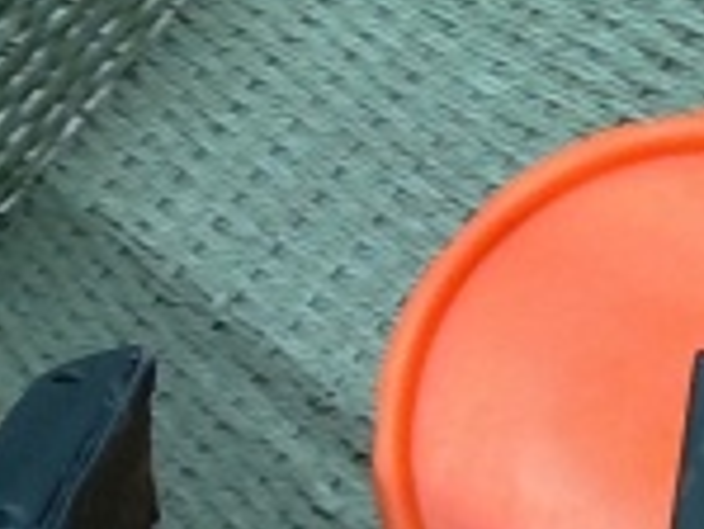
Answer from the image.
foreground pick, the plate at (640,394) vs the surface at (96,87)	The plate at (640,394)
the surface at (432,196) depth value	31.5 centimeters
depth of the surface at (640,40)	30.9 centimeters
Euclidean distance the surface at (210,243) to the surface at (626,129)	14.2 centimeters
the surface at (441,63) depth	33.8 centimeters
